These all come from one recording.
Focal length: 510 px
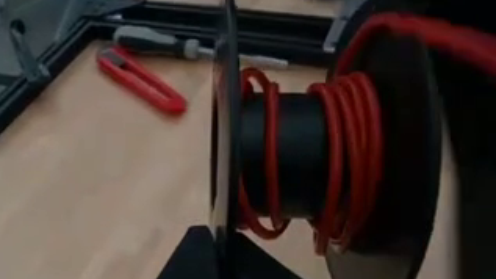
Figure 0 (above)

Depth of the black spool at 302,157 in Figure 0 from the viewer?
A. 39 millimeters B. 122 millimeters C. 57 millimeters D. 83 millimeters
B. 122 millimeters

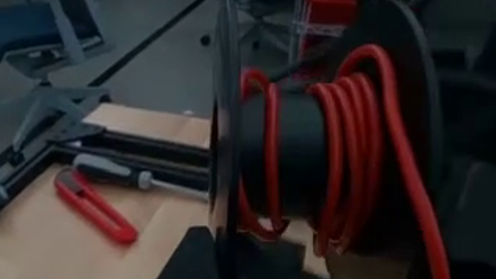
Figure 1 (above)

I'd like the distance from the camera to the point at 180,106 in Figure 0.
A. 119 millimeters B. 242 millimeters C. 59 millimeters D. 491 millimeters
D. 491 millimeters

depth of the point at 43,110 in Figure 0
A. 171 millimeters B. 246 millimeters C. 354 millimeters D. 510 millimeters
D. 510 millimeters

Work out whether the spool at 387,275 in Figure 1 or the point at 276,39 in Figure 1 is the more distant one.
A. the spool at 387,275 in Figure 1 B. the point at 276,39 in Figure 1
B. the point at 276,39 in Figure 1

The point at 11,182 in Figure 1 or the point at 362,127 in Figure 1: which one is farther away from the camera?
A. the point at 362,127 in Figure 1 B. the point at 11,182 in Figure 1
B. the point at 11,182 in Figure 1

